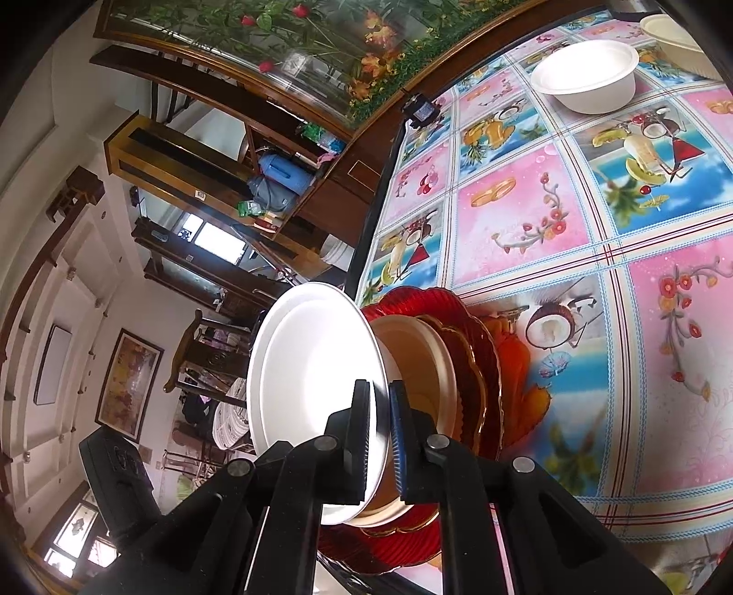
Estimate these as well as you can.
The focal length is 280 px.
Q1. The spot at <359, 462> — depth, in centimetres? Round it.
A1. 8 cm

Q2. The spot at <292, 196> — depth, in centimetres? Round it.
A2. 165 cm

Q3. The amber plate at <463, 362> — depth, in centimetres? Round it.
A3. 15 cm

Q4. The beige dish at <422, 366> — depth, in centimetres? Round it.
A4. 16 cm

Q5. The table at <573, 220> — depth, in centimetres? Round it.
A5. 15 cm

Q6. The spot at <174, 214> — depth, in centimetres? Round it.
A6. 332 cm

